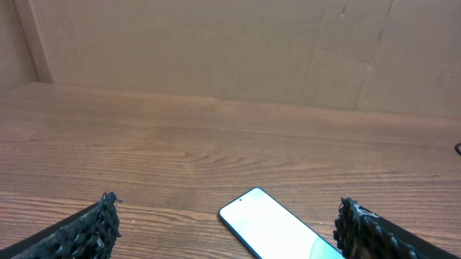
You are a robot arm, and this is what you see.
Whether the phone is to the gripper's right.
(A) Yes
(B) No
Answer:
A
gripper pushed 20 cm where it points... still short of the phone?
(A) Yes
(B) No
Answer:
B
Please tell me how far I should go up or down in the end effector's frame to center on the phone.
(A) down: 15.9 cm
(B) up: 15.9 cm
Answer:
A
